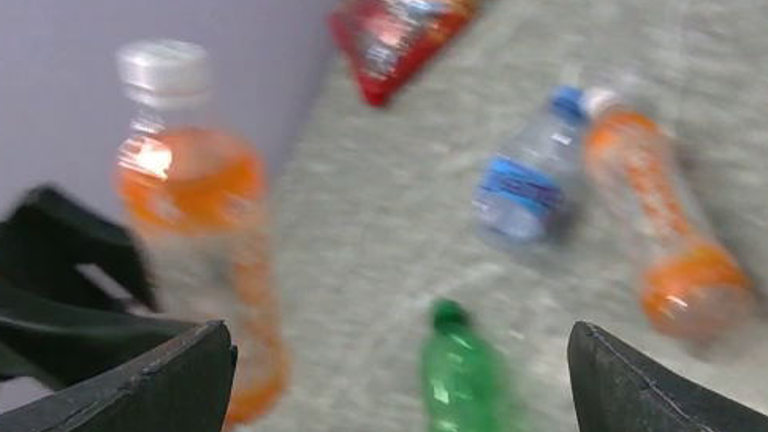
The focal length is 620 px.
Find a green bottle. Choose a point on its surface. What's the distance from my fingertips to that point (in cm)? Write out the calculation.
Where the fingertips would meet: at (397, 336), depth ≈ 14.9 cm
Green bottle: at (463, 372), depth ≈ 50.2 cm
Forward = object depth - fingertip depth = 50.2 - 14.9 = 35.3 cm
Right of the fingertips ≈ 4.0 cm
Down from the fingertips ≈ 7.3 cm
Distance = √(forward² + right² + down²) = √(35.3² + 4.0² + 7.3²) = 36.3 cm
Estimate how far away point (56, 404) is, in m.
0.09
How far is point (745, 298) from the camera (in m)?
0.39
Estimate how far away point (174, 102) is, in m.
0.26
